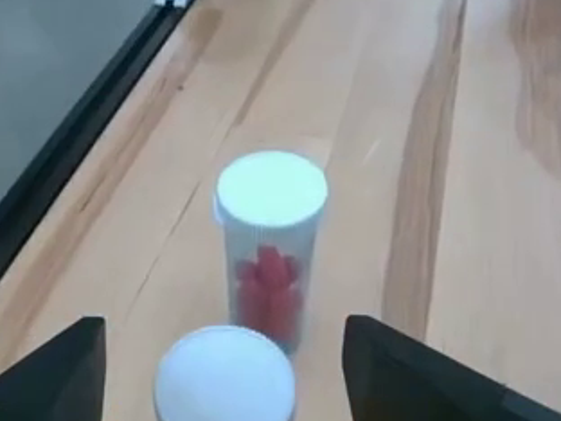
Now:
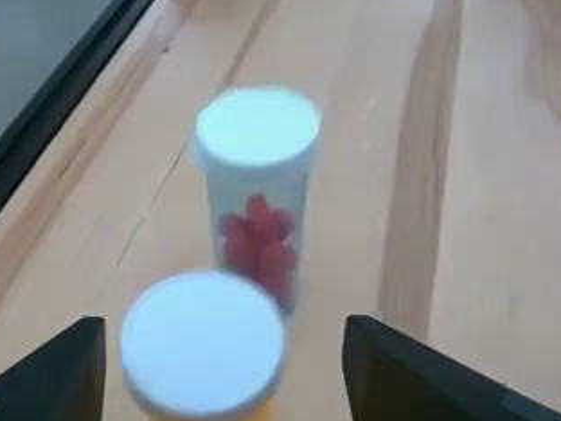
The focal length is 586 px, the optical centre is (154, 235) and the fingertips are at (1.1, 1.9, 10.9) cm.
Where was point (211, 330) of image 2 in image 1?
[233, 380]
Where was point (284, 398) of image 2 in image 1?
out of view
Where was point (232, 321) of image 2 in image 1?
[250, 373]
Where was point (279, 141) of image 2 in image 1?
[291, 204]
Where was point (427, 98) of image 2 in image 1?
[424, 145]
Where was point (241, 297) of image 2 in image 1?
[257, 351]
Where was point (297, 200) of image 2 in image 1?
[305, 254]
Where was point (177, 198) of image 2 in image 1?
[192, 234]
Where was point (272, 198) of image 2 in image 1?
[282, 249]
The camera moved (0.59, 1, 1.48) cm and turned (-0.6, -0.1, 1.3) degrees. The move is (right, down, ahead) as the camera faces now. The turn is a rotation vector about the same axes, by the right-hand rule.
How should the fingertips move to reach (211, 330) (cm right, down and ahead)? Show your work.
In image 1: (233, 380)
Lens distortion: small
Corrected for the turn = (233, 380) rotated by (0.6, 0.1, -1.3) degrees = (237, 372)
Shift in y = 372 - 330 = 42 px
Pixels from centre = 372 - 235 = 137 px
Depth = (focal length * move down - pixels from centre * move ahead) / shift = (586 * 1 - 137 * 1.48) / 42 = (586 - 202.76) / 42 = 383.24 / 42 = 9.1 cm
Right of the camera = (x - centre x) * depth / focal length = (211 - 154) * 9.1 / 586 = 0.9 cm
Down from the camera = (y - centre y) * depth / focal length = (330 - 235) * 9.1 / 586 = 1.5 cm
From the fingertips = (right, down, depth) - fingertips = (0.9, 1.5, 9.1) - (1.1, 1.9, 10.9) = (-0.2, -0.4, -1.8) cm
If I closed now, would that point be between the fingertips? yes
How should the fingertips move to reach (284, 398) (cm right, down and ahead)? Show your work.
In image 1: out of view, so can't triangulate
Depth ~ 14.7 cm
Right of the camera = (x - centre x) * depth / focal length = (284 - 154) * 14.7 / 586 = 3.3 cm
Down from the camera = (y - centre y) * depth / focal length = (398 - 235) * 14.7 / 586 = 4.1 cm
From the fingertips = (right, down, depth) - fingertips = (3.3, 4.1, 14.7) - (1.1, 1.9, 10.9) = (2.2, 2.2, 3.8) cm
If I closed now, would that point be between the fingertips? no
